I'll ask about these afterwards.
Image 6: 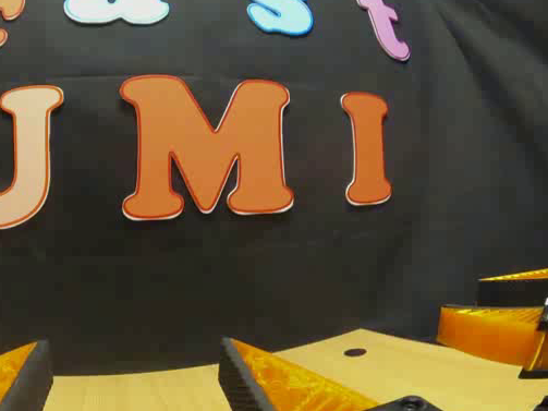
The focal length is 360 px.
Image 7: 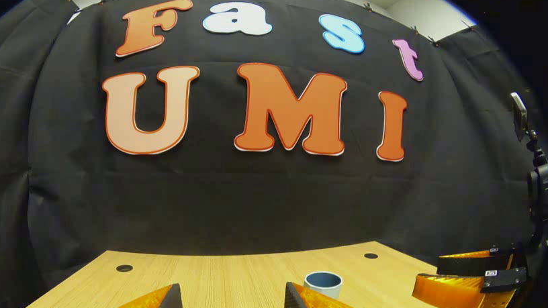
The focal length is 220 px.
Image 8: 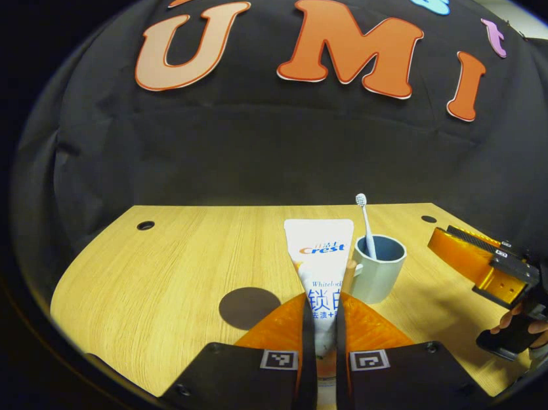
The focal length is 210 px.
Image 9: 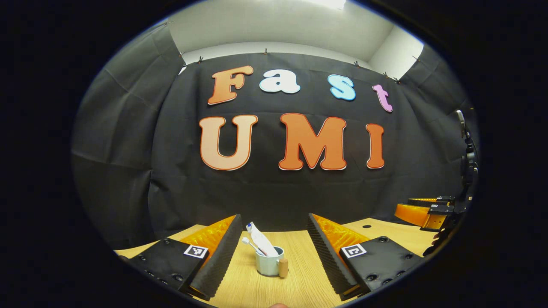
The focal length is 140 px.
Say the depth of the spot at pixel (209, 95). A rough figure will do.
61 cm.
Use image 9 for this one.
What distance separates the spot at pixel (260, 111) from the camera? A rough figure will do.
60 cm.
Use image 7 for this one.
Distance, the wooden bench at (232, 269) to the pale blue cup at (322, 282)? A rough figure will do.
24 cm.
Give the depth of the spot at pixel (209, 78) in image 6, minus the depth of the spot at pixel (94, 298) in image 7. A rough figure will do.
39 cm.
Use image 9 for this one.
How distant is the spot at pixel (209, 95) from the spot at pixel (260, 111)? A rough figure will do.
31 cm.
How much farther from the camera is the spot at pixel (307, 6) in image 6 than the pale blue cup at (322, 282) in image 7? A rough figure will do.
36 cm.
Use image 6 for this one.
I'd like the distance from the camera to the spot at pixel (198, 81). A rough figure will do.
58 cm.
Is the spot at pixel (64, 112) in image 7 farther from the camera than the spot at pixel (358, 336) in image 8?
Yes.
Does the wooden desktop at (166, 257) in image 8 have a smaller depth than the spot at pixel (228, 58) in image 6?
Yes.
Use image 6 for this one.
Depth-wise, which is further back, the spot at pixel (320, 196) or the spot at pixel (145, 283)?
The spot at pixel (320, 196).
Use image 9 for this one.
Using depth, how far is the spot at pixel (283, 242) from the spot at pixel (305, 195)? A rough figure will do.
26 cm.
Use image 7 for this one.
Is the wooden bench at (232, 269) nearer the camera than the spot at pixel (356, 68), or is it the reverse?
The wooden bench at (232, 269).
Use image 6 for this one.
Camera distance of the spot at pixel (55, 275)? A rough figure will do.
48 cm.
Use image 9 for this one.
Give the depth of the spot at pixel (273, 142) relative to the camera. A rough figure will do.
60 cm.
